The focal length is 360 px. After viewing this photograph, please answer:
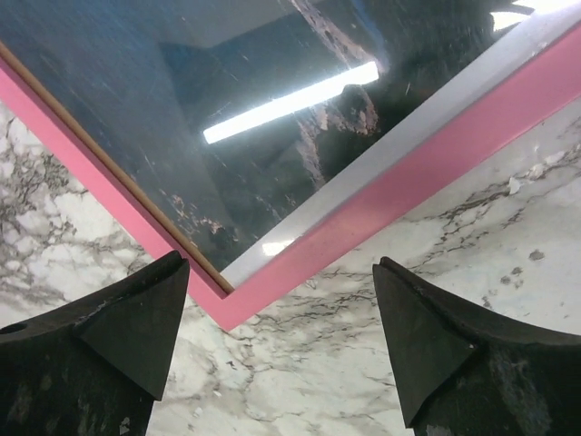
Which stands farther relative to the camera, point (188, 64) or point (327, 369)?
point (327, 369)

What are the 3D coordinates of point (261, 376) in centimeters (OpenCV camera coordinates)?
(-2.5, 12.1, 27.6)

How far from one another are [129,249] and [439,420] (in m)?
0.244

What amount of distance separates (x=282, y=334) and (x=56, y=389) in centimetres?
18.8

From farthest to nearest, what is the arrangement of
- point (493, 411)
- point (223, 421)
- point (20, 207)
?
point (223, 421), point (20, 207), point (493, 411)

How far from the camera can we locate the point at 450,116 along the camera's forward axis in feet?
0.475

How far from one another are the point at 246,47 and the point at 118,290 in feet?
0.392

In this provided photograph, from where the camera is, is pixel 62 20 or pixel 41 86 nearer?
pixel 62 20

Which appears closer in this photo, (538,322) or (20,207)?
(538,322)

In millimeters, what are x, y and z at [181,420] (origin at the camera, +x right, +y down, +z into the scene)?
(-111, 197, 348)

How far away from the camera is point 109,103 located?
20.2 cm

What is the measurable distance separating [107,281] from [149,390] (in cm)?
21.2

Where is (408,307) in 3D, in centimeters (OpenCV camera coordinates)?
(3.5, 2.6, 10.6)

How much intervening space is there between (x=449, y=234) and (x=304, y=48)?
0.370 feet

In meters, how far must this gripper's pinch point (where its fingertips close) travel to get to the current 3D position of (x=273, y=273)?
0.058

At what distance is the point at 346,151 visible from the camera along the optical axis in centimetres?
16.7

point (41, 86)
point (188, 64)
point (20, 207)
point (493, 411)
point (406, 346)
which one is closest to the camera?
point (493, 411)

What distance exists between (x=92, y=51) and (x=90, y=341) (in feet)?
0.575

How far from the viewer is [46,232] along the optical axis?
29.5 cm

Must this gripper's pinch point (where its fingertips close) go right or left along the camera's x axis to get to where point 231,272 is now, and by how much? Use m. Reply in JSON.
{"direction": "left", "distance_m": 0.033}

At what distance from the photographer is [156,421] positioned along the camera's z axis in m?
0.368

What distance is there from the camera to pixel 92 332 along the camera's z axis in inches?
3.24

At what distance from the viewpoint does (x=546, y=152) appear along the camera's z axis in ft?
0.487

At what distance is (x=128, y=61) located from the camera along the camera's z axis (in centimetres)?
18.7

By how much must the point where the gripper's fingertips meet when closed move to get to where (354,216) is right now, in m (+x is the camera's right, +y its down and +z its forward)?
(0.036, -0.021, 0.024)

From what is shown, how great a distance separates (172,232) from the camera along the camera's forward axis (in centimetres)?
22.6

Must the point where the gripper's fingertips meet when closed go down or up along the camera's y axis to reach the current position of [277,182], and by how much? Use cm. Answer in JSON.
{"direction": "up", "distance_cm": 4.0}
